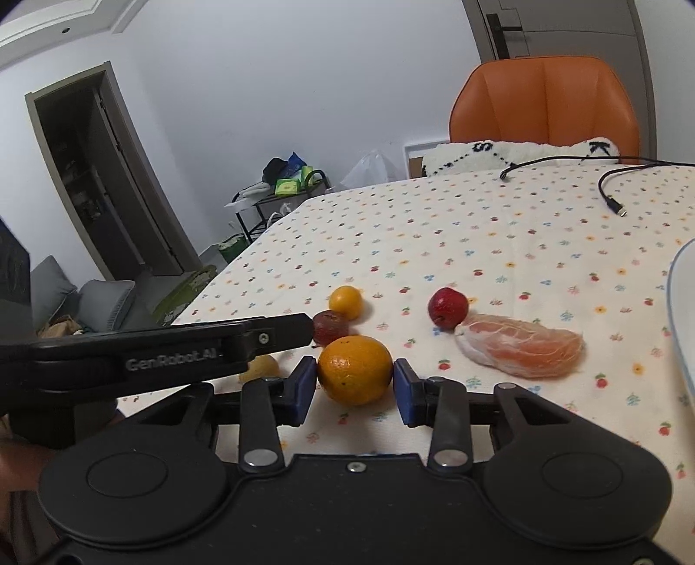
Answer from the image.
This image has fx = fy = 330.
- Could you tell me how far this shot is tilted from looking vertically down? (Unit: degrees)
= 59
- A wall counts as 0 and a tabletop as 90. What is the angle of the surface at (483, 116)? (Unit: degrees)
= 19
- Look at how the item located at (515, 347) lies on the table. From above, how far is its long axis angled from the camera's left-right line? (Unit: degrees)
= 38
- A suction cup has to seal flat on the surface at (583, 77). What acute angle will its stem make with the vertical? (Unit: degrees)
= 60
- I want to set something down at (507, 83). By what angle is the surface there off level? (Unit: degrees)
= 62
